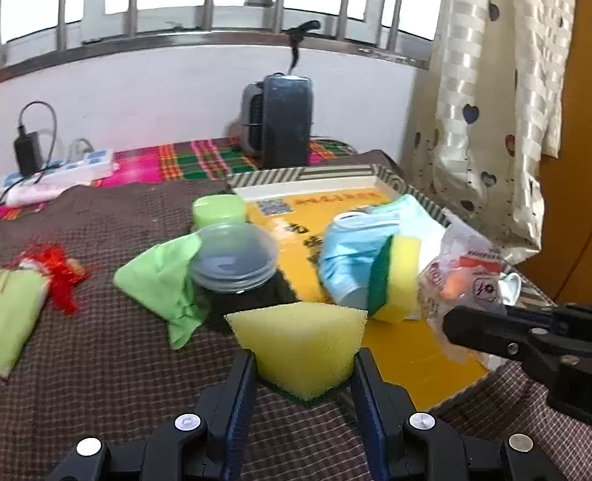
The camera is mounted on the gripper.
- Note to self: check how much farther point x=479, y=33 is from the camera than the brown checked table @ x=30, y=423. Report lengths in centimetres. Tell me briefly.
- The difference in camera distance, point x=479, y=33 minus the brown checked table @ x=30, y=423, is 39.4 cm.
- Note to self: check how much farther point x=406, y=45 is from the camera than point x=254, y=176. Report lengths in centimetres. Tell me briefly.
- The difference in camera distance, point x=406, y=45 minus point x=254, y=176, is 36.0 cm.
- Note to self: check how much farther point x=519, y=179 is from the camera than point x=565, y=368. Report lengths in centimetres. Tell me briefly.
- The difference in camera distance, point x=519, y=179 minus point x=565, y=368, is 43.9 cm.
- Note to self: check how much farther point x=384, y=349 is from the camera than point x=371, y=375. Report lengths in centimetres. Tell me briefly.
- The difference in camera distance, point x=384, y=349 minus point x=371, y=375, is 14.7 cm.
